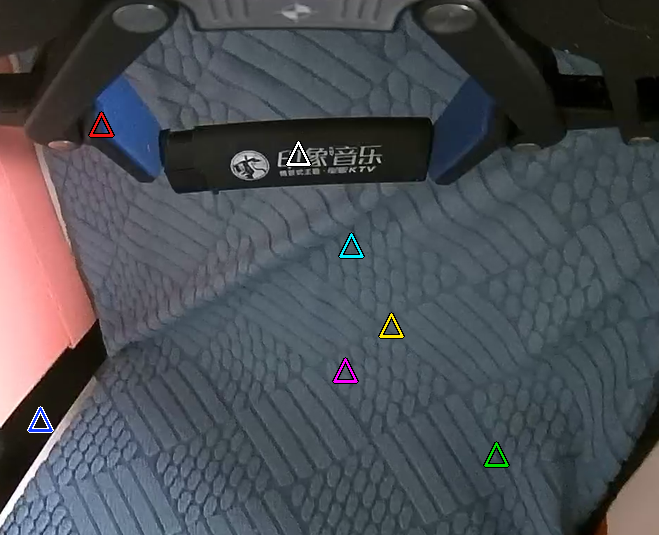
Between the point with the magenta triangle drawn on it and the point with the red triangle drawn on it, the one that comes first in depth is the point with the red triangle drawn on it.
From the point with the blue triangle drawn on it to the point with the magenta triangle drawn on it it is 24.3 cm.
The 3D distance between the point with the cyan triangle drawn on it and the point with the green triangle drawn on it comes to 14.9 cm.
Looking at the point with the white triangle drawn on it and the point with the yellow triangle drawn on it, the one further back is the point with the yellow triangle drawn on it.
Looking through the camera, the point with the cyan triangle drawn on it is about 26.3 cm away.
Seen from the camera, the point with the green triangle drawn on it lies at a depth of 28.2 cm.
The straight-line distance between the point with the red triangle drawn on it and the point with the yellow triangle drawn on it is 21.3 cm.
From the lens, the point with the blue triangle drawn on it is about 35.2 cm away.
